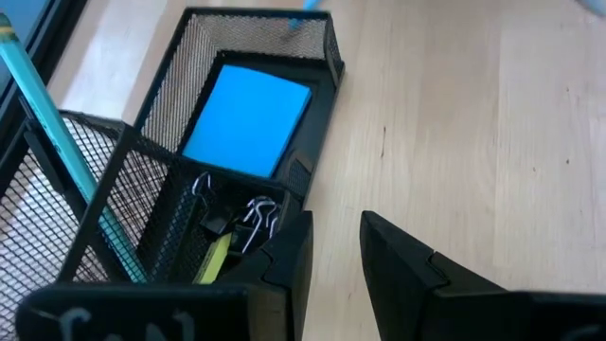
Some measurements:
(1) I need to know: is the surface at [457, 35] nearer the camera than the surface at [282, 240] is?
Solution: no
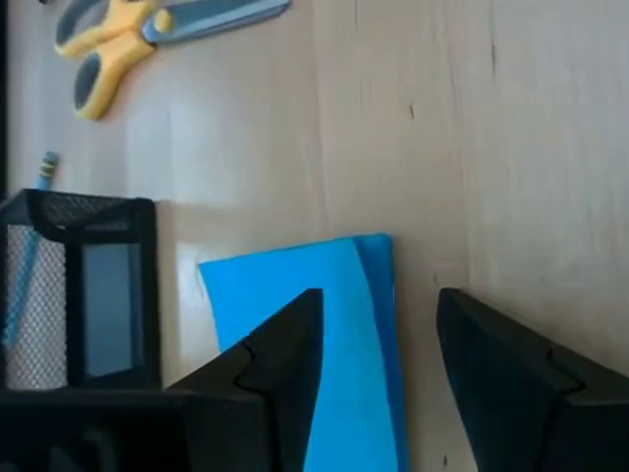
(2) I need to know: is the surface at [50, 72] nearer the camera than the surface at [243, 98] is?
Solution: no
